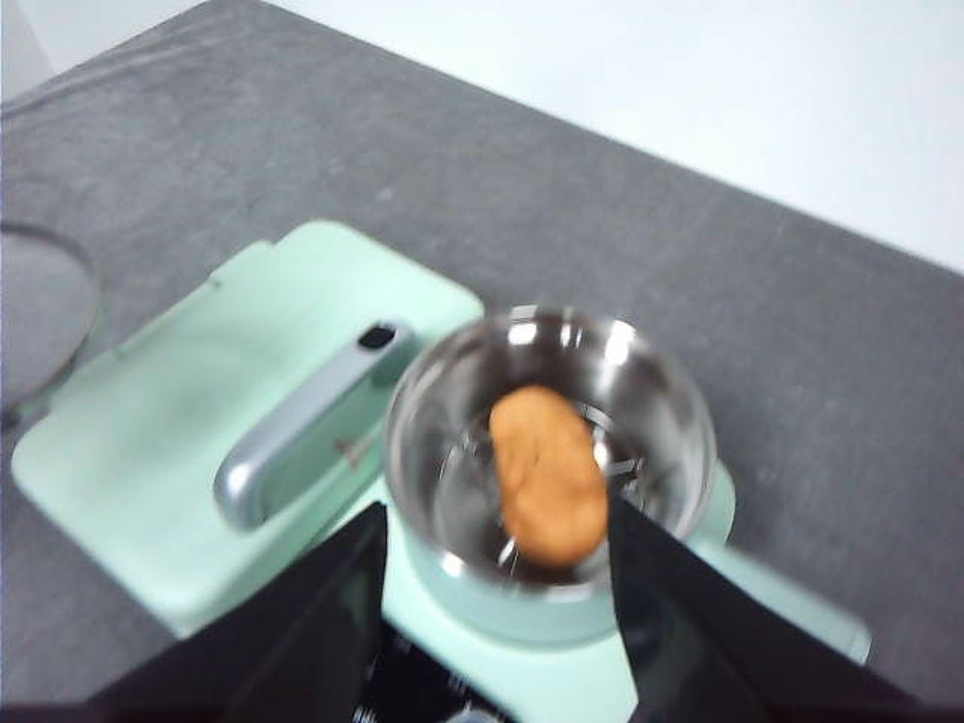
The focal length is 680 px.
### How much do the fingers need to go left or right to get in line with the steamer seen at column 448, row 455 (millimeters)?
It's 25 millimeters to the left.

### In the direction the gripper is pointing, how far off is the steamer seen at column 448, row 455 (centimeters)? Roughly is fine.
22 centimeters.

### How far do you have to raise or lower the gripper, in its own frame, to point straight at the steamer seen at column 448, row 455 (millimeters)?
It's 108 millimeters down in the gripper's frame.

